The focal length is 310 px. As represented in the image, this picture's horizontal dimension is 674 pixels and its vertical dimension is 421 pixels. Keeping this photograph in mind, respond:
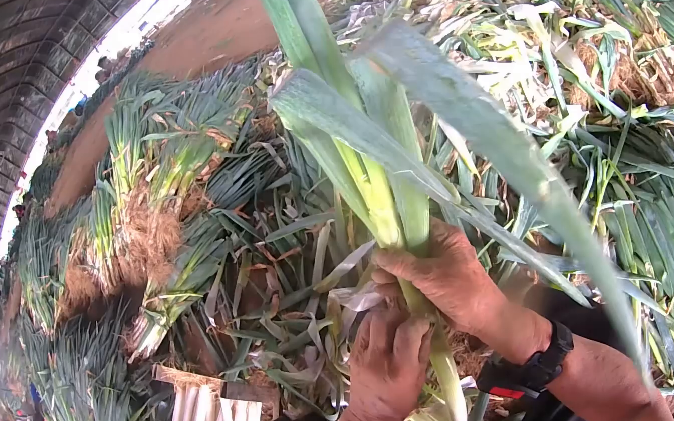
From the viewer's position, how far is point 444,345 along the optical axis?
0.950 ft

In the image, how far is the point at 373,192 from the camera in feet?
0.94

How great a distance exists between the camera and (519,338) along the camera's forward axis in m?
0.21

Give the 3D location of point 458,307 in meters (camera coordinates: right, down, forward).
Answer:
(0.100, 0.080, 0.231)

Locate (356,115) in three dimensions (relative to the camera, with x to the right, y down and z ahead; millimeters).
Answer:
(14, -78, 242)

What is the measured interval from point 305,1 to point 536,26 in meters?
0.96

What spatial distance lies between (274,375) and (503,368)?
0.58 meters

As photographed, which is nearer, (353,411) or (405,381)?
(405,381)

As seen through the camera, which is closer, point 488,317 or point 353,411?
point 488,317

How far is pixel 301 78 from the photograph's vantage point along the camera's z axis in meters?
0.25

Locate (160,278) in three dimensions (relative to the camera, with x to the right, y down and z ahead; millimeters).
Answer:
(-718, 245, 1065)

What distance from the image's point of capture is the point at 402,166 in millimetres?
235

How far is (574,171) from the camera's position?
73.9 centimetres

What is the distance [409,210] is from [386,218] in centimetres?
2.2

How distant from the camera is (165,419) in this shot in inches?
34.18

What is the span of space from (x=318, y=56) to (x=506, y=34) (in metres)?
0.89

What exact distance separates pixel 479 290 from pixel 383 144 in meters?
0.14

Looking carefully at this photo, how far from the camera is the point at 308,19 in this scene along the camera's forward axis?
0.917 feet

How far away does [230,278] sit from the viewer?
1.10m

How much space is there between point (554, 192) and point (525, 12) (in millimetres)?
1084
